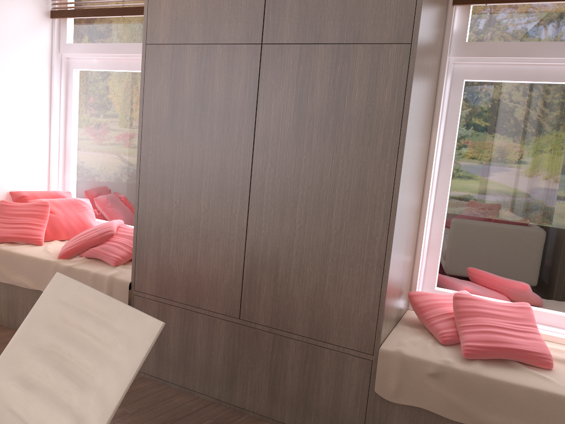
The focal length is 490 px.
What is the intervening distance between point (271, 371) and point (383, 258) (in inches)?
31.7

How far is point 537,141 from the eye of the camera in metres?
2.43

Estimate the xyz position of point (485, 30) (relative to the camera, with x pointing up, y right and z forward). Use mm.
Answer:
(902, 1006, 2426)

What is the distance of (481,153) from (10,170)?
3.12 metres

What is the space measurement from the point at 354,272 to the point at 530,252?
3.29ft

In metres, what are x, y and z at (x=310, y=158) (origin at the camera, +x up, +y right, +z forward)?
(0.24, 0.12, 2.18)

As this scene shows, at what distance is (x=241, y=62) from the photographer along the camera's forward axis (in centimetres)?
229

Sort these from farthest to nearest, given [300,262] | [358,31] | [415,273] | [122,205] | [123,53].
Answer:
[122,205]
[123,53]
[415,273]
[300,262]
[358,31]

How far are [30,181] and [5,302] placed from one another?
36.7 inches

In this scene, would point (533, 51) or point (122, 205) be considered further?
point (122, 205)

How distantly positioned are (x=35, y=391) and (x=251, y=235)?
1.09 metres

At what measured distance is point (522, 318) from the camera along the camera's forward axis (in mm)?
2215

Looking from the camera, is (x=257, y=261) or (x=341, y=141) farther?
(x=257, y=261)

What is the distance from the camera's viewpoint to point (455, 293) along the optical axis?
92.3 inches

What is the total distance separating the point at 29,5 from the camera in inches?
135

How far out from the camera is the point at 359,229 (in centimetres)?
212

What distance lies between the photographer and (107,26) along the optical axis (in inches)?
137

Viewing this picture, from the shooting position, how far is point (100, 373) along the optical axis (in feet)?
5.32

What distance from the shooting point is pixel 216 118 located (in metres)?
2.38

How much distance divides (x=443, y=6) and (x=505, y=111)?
61 centimetres

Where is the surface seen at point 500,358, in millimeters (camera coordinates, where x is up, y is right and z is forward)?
(-609, 908, 2042)

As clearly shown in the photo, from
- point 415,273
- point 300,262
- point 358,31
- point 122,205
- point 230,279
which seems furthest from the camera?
point 122,205

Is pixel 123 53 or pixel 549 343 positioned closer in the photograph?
pixel 549 343
